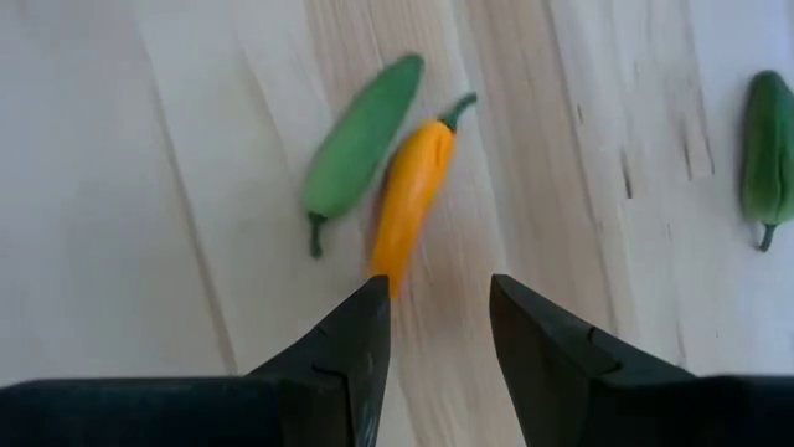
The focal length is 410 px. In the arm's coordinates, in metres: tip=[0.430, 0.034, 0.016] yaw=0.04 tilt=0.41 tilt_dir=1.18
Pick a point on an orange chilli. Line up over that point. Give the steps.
Orange chilli: at (410, 204)
Going straight down, the gripper lands at: (426, 286)
Error right in the picture ≈ -0.009 m
Error up in the picture ≈ 0.024 m
Picture right, in the arm's axes = (cos(yaw), sin(yaw)) = (cos(0.04), sin(0.04)) = (0.999, 0.040)
Picture up, in the arm's axes = (-sin(yaw), cos(yaw)) = (-0.040, 0.999)
Move = error right × picture right + error up × picture up = -0.009 × (0.999, 0.040) + 0.024 × (-0.040, 0.999) = (-0.010, 0.024) m
Target = tip + move = (0.430, 0.034) + (-0.010, 0.024) = (0.420, 0.058) m
Distance to move = √((-0.010)² + 0.024²) = 0.026 m
Lined up to begin with (within 0.02 m)? 0.026 ≥ 0.02, so no
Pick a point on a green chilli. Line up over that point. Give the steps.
Green chilli: at (364, 137)
Going straight down, the gripper lands at: (426, 286)
Error right in the picture ≈ -0.021 m
Error up in the picture ≈ 0.042 m
Picture right, in the arm's axes = (cos(yaw), sin(yaw)) = (cos(0.04), sin(0.04)) = (0.999, 0.040)
Picture up, in the arm's axes = (-sin(yaw), cos(yaw)) = (-0.040, 0.999)
Move = error right × picture right + error up × picture up = -0.021 × (0.999, 0.040) + 0.042 × (-0.040, 0.999) = (-0.023, 0.041) m
Target = tip + move = (0.430, 0.034) + (-0.023, 0.041) = (0.407, 0.075) m
Distance to move = √((-0.023)² + 0.041²) = 0.047 m
Lined up to begin with (within 0.02 m)? 0.047 ≥ 0.02, so no
